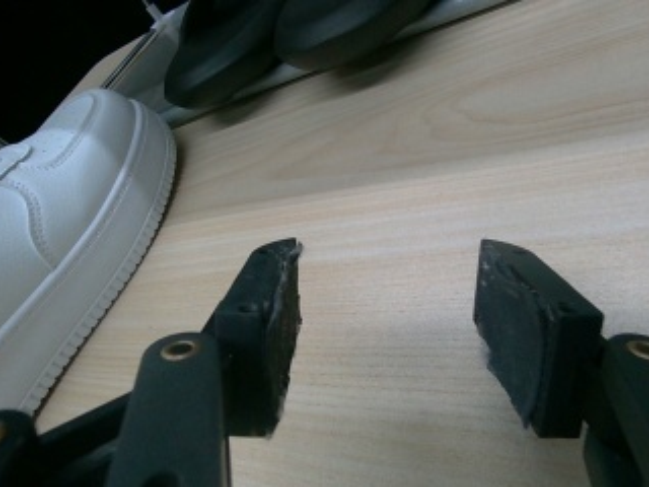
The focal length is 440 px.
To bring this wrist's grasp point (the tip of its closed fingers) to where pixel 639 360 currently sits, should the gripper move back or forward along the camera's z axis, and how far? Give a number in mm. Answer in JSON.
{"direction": "back", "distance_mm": 50}

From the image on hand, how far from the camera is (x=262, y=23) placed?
0.797 feet

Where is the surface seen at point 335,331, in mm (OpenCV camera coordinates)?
(4, 28, 141)

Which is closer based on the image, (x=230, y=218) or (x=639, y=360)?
(x=639, y=360)

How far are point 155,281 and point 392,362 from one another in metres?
0.138

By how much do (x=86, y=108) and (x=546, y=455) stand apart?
0.898 ft

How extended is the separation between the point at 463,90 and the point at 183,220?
0.153 metres

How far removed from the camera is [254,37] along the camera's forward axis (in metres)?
0.239

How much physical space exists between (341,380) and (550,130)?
10.5 centimetres

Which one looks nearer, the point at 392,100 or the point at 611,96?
the point at 611,96

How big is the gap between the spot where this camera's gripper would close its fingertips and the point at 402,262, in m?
0.033

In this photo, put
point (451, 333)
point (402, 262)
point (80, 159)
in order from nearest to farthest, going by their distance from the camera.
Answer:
point (451, 333), point (402, 262), point (80, 159)

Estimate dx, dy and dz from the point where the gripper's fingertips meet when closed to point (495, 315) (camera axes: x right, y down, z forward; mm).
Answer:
(19, 6, -25)

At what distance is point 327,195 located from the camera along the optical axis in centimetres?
18.3

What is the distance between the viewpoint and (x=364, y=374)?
0.127 metres

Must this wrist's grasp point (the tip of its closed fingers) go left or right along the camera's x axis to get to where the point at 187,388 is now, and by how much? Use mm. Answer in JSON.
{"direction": "left", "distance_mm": 34}

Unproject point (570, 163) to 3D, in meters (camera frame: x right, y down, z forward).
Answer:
(0.075, -0.024, 0.129)

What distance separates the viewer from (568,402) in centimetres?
6.9

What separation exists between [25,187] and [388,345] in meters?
0.186

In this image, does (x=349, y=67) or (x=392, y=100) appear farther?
(x=349, y=67)

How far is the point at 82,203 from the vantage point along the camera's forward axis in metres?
0.218

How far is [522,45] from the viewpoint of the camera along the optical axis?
0.173 m

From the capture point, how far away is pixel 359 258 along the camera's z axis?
154 mm

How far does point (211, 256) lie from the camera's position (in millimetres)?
203

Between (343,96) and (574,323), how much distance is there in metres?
0.184

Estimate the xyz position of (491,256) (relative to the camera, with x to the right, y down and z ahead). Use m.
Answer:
(0.034, 0.003, 0.088)

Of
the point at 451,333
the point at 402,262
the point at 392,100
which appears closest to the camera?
the point at 451,333
